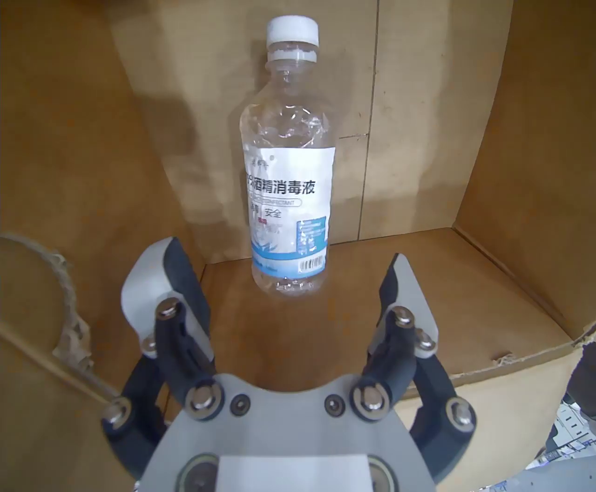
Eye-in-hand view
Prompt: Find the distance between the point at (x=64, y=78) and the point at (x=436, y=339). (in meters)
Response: 0.201 m

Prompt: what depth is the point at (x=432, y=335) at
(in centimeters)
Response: 8.4 cm

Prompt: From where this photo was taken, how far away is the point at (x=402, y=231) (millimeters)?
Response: 251 mm

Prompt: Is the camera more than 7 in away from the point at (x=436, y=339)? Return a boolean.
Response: False

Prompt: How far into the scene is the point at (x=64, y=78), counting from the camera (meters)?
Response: 0.094 m

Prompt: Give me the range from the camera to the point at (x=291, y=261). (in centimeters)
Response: 16.2 cm

